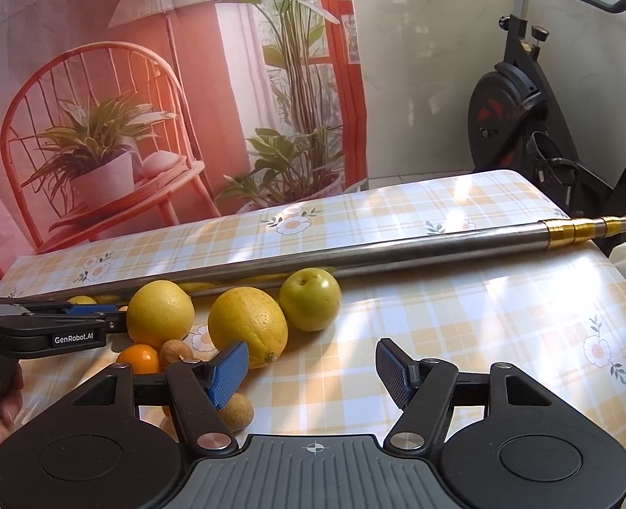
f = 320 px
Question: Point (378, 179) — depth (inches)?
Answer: 53.9 in

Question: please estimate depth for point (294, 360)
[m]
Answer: 0.232 m

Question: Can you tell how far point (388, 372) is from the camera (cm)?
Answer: 10.9 cm

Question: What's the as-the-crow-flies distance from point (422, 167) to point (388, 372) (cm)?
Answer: 139.1 cm

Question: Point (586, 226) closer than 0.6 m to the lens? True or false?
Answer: true

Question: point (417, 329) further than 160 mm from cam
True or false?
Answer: true

